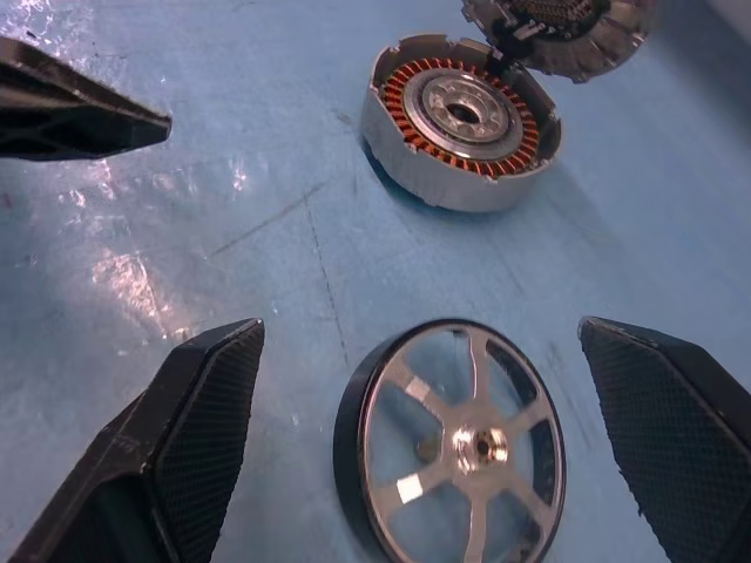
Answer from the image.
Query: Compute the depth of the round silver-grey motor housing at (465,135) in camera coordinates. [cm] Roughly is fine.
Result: 21cm
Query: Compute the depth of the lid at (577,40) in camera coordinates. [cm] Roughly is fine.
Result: 21cm
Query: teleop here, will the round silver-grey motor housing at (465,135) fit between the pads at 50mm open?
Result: no
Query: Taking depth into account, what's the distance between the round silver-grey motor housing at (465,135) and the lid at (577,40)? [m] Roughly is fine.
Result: 0.07m
